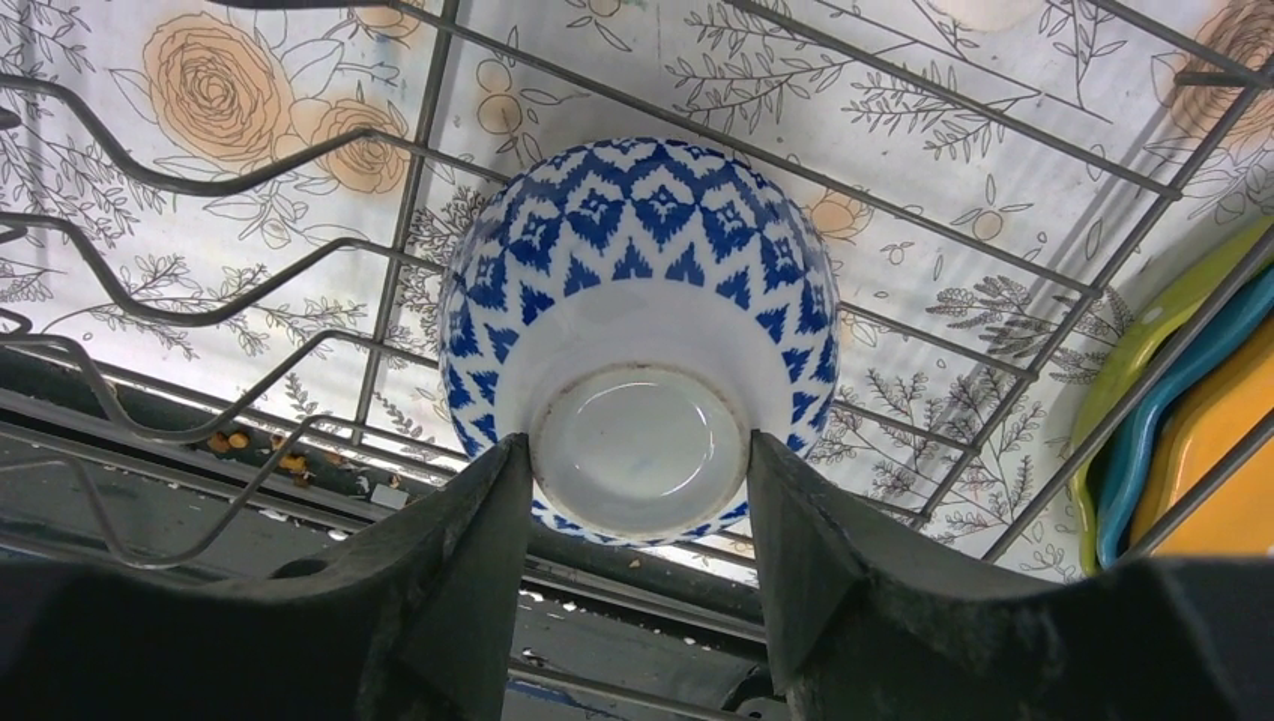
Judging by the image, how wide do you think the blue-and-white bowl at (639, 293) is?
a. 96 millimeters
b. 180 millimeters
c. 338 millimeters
a. 96 millimeters
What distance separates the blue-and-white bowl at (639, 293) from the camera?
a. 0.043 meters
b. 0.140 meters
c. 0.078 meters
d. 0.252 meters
b. 0.140 meters
